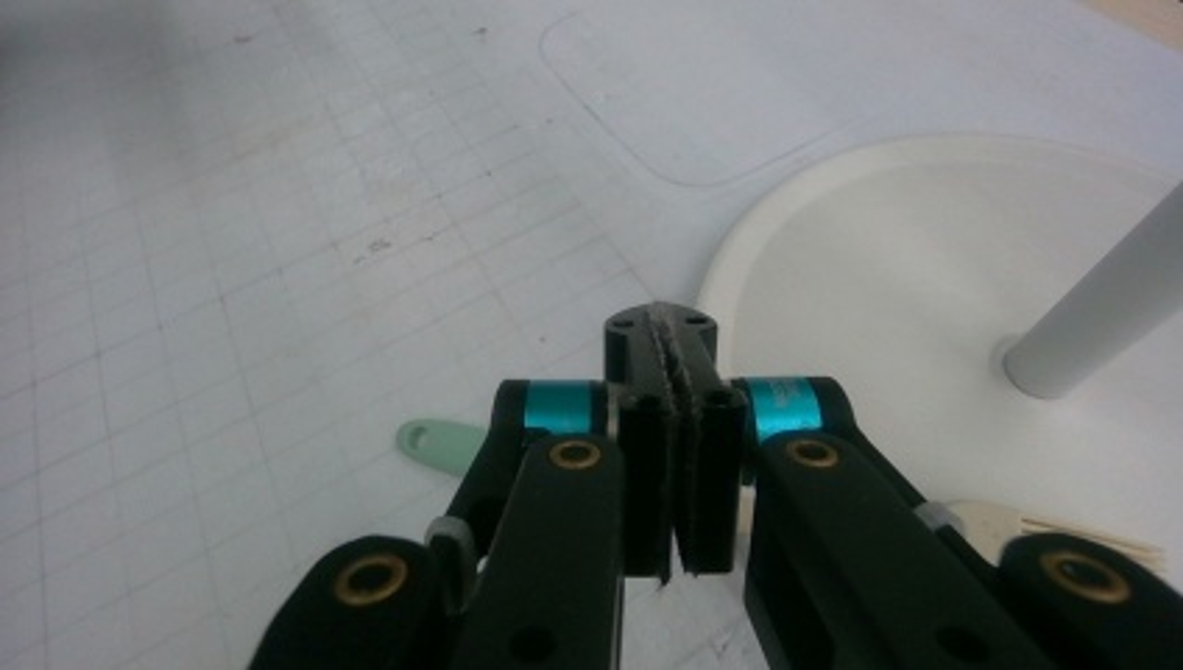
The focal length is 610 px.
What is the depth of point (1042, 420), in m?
0.17
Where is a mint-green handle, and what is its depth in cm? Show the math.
Location: (442, 442)
Endpoints: (431, 464), (445, 422)
Apparent span = √((445 − 431)² + (464 − 422)²) = 44 px
True span ≈ 1.4 cm
Depth = focal length × true span / apparent span = 610 × 1.4 / 44 = 19.4 cm
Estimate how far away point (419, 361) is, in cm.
21.5
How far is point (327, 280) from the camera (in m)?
0.24
